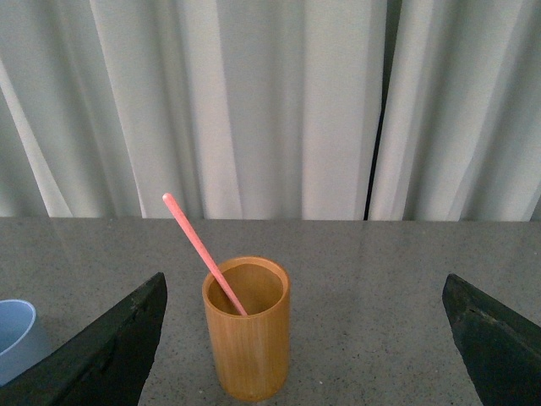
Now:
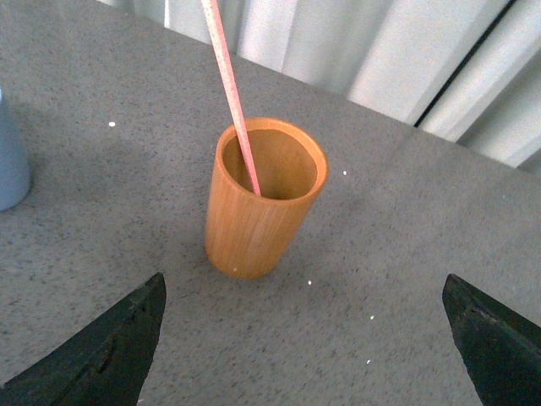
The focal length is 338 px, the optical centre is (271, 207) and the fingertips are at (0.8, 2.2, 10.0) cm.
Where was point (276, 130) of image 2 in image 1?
[243, 264]
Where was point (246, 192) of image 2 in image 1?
[233, 316]
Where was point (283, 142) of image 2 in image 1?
[252, 271]
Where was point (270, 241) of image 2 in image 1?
[267, 353]
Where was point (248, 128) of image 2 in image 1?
[221, 270]
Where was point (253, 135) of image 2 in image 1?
[227, 274]
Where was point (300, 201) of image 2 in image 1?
[275, 307]
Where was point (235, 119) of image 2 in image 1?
[210, 268]
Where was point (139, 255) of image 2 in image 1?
out of view
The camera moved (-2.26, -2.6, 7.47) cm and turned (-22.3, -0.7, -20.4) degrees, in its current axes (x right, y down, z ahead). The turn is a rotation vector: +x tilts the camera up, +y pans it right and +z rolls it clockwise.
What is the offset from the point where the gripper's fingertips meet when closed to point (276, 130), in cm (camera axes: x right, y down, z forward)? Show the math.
Match in image 1: (243, 264)
Lens distortion: small
Without the rotation = (243, 264) rotated by (22.3, 0.7, 20.4) degrees = (252, 120)
Parallax in x = 252 − 276 = -24 px
Pixels from centre = 252 − 271 = -19 px
Depth = (focal length × move right − pixels from centre × move ahead) ÷ parallax = (338 × (-2.26) − (-19) × 7.47) ÷ (-24) = (-763.88 − (-141.93)) ÷ (-24) = -621.95 ÷ (-24) = 25.9 cm
Right of the camera = (x − centre x) × depth ÷ focal length = (276 − 271) × 25.9 ÷ 338 = 0.4 cm
Down from the camera = (y − centre y) × depth ÷ focal length = (130 − 207) × 25.9 ÷ 338 = -5.9 cm
From the fingertips = (right, down, depth) − fingertips = (0.4, -5.9, 25.9) − (0.8, 2.2, 10.0) = (-0.4, -8.1, 15.9) cm
Between the fingers? no
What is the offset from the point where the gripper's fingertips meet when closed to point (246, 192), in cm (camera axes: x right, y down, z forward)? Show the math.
Match in image 1: (233, 316)
Lens distortion: small
Without the rotation = (233, 316) rotated by (22.3, 0.7, 20.4) degrees = (227, 165)
Parallax in y = 165 − 192 = -27 px
Pixels from centre = 165 − 207 = -42 px
Depth = (focal length × move down − pixels from centre × move ahead) ÷ parallax = (338 × (-2.6) − (-42) × 7.47) ÷ (-27) = (-878.8 − (-313.74)) ÷ (-27) = -565.06 ÷ (-27) = 20.9 cm
Right of the camera = (x − centre x) × depth ÷ focal length = (246 − 271) × 20.9 ÷ 338 = -1.5 cm
Down from the camera = (y − centre y) × depth ÷ focal length = (192 − 207) × 20.9 ÷ 338 = -0.9 cm
From the fingertips = (right, down, depth) − fingertips = (-1.5, -0.9, 20.9) − (0.8, 2.2, 10.0) = (-2.3, -3.1, 10.9) cm
Between the fingers? no
